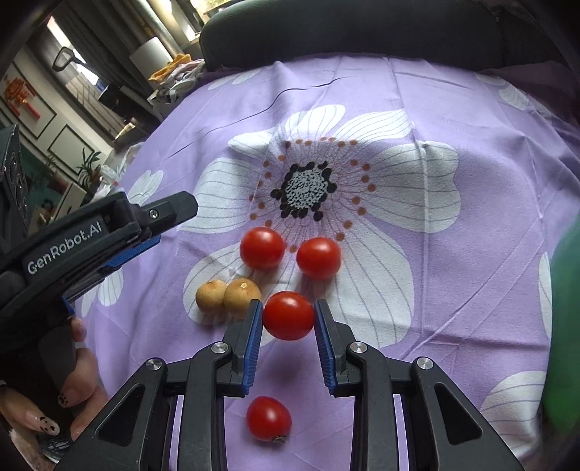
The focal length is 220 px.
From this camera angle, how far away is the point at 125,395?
0.045 metres

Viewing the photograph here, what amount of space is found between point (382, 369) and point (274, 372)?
3.58 inches

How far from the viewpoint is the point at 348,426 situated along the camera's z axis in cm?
10.2

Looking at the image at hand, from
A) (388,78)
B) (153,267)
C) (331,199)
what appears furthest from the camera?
(388,78)

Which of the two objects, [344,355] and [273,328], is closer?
[344,355]

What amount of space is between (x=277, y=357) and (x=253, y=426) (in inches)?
2.01

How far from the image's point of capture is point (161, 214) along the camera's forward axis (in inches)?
4.02

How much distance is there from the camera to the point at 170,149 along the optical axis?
1.017 ft

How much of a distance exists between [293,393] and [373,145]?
0.610 feet

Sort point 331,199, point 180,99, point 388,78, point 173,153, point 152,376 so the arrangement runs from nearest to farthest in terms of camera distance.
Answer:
point 152,376 < point 331,199 < point 388,78 < point 173,153 < point 180,99

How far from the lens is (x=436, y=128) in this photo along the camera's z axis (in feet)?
0.516

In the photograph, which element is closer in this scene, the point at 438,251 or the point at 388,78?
the point at 438,251

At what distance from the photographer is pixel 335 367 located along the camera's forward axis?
0.232 ft

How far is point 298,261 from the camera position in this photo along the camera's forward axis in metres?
0.146

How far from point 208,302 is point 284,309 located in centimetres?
6.6

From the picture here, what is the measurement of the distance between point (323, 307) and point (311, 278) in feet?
0.150

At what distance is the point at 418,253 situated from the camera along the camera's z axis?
13.1 cm

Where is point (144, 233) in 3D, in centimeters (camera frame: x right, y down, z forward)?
(-7.0, -0.7, 9.3)

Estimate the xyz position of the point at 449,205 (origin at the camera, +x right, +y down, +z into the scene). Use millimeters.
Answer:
(112, -30, 125)

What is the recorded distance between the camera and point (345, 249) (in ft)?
0.501

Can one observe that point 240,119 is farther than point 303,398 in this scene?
Yes

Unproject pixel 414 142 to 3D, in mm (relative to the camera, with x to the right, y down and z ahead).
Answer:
(97, -82, 139)
